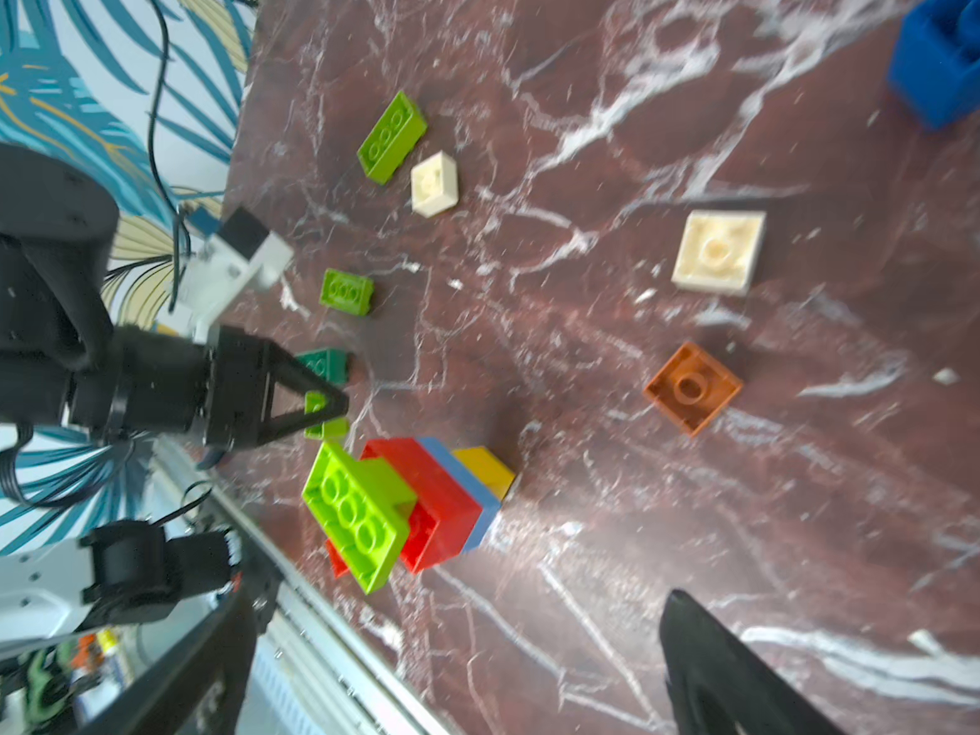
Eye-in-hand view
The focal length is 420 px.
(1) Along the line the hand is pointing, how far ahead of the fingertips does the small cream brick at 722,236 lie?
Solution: approx. 0.15 m
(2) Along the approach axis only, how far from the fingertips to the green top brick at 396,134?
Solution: approx. 0.35 m
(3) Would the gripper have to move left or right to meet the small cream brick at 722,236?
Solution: right
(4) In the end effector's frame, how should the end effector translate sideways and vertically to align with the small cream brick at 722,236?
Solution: 0.13 m to the right, then 0.05 m up
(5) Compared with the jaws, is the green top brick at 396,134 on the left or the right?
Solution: left
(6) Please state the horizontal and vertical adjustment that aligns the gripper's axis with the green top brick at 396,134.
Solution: 0.05 m to the left, then 0.09 m up
